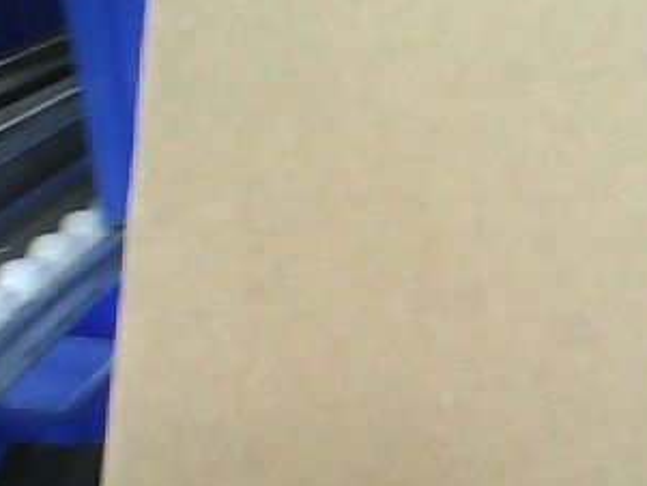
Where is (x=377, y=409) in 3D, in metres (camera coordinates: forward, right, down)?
(0.089, 0.005, 0.014)

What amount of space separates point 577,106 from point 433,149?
13 millimetres

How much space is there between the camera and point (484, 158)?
0.089 meters

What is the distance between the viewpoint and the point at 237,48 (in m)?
0.093

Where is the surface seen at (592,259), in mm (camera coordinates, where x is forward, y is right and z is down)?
(88, 22, 1)

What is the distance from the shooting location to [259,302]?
0.296 feet

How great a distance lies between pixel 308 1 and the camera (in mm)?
92

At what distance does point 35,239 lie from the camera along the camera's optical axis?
686 mm

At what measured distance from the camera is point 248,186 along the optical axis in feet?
0.299

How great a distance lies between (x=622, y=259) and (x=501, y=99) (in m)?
0.017

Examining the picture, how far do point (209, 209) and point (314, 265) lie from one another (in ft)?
0.034

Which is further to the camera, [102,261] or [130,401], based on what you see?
[102,261]

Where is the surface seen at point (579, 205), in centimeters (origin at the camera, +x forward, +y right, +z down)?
(8.8, 2.1, -0.3)

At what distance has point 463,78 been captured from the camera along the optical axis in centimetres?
8.9

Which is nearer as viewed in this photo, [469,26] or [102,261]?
[469,26]

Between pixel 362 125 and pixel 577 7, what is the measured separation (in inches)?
0.82

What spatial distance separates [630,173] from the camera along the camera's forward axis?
0.290 feet

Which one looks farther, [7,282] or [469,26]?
[7,282]

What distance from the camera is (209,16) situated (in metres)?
0.093
